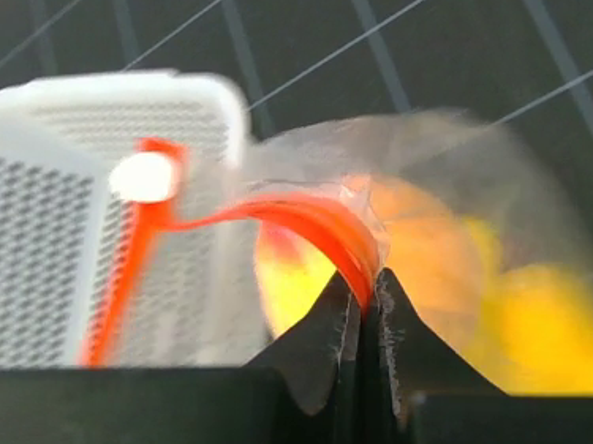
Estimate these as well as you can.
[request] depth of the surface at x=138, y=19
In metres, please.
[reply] 0.570m.
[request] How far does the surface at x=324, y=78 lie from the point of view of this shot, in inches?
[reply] 17.6in.
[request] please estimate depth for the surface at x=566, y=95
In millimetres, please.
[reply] 350mm.
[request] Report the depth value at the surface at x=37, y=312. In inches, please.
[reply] 20.6in.
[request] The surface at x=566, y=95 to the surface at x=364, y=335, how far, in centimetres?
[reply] 30.3cm.
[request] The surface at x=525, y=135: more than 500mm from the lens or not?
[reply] Nope.
